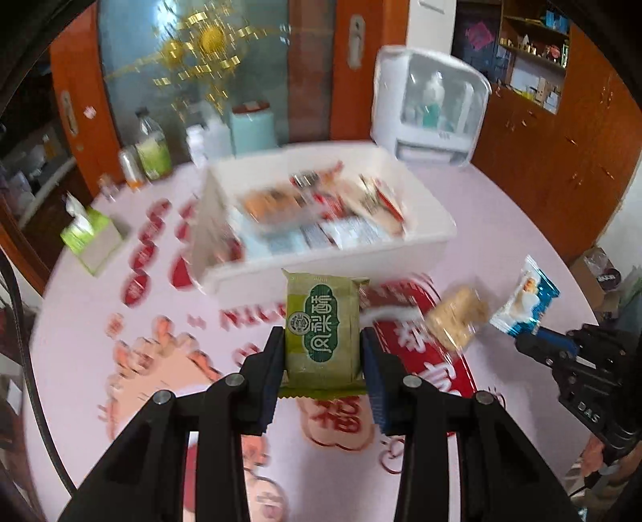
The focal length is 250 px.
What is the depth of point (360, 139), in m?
0.645
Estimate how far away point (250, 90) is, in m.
0.485
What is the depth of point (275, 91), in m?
0.508
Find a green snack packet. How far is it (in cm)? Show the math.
Location: (322, 327)
Opposite edges: (323, 397), (326, 275)
Span in the image = √((326 − 323)² + (397 − 275)²) = 122 px
True span ≈ 6.0 cm
Depth = focal length × true span / span in the image = 250 × 6.0 / 122 = 12.3 cm
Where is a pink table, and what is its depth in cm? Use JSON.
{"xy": [502, 209], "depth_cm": 46.6}
